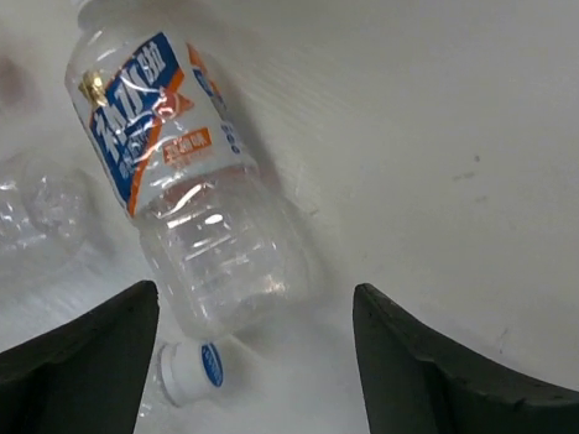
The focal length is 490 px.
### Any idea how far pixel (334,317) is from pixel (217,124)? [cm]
approximately 11.9 centimeters

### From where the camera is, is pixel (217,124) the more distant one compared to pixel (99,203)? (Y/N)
N

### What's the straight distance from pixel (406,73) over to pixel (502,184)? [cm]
approximately 7.7 centimeters

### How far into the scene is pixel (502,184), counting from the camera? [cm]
approximately 25.3 centimeters

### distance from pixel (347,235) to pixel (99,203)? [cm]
approximately 14.7 centimeters

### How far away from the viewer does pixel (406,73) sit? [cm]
approximately 26.4 centimeters

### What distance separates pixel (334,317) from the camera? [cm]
approximately 26.2 centimeters

